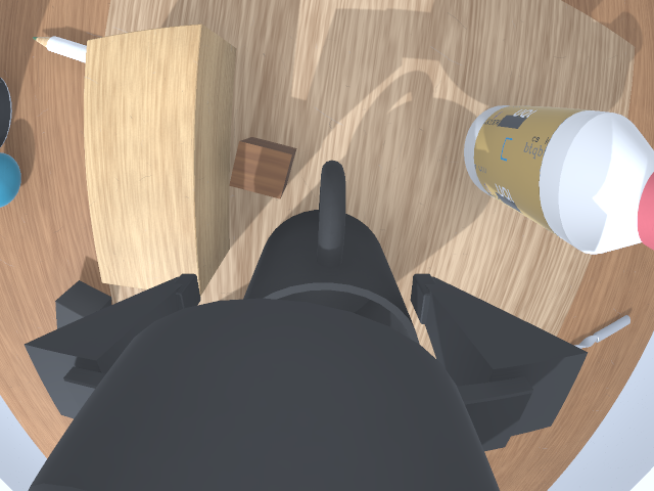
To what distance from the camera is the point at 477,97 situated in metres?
0.178

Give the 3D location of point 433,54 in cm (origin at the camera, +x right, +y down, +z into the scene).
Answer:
(6.3, -11.2, 16.9)

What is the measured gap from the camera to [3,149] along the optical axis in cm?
17.8

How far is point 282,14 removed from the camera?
15.9cm

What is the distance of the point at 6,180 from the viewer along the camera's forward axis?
0.534ft

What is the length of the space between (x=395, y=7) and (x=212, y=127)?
0.410 feet

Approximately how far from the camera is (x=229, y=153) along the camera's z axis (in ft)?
0.617

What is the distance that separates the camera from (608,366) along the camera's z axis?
278 millimetres

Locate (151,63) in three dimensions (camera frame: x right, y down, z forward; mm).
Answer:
(-74, -77, 115)

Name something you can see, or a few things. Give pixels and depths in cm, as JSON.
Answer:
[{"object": "cube", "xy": [80, 303], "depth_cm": 20.4}, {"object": "bottle", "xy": [567, 172], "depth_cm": 9.9}, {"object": "pen", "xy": [63, 47], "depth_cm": 14.6}, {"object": "block", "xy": [262, 167], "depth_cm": 16.2}]

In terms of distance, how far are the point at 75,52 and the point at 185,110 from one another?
126 mm

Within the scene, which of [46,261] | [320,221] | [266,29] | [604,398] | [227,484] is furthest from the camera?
[604,398]

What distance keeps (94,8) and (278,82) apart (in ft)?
0.483

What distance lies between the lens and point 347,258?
0.141m

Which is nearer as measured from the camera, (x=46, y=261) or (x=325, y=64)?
(x=325, y=64)

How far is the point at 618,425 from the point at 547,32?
2.818m

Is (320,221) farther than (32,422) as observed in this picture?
No

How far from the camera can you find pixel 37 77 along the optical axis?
0.528 ft
